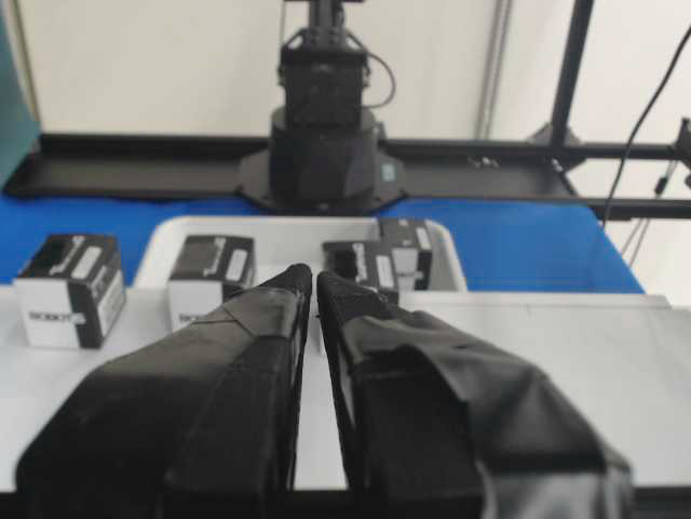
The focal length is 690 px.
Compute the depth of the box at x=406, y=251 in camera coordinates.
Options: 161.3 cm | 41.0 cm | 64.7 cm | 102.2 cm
64.7 cm

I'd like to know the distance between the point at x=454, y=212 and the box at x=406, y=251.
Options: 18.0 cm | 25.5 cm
18.0 cm

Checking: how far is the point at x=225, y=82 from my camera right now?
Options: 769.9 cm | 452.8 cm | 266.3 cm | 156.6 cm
156.6 cm

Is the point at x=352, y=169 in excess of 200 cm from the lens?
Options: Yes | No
No

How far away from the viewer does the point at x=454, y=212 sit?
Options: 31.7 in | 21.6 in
31.7 in

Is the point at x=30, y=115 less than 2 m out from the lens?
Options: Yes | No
Yes

